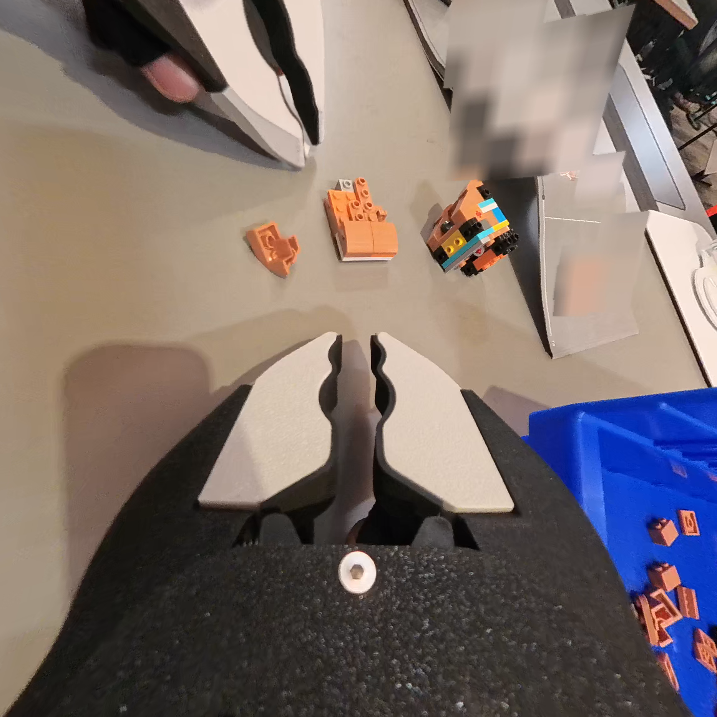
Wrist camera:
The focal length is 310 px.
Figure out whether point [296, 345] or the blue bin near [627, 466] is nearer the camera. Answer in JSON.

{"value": "point [296, 345]"}

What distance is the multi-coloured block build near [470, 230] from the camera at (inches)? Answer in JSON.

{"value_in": 6.9}

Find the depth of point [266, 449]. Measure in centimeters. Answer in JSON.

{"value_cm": 7.5}

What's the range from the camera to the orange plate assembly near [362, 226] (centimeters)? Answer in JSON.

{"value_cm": 16.5}

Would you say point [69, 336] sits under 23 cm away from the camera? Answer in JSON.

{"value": true}

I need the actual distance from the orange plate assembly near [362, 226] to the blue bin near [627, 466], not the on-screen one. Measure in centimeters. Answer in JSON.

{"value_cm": 21.5}

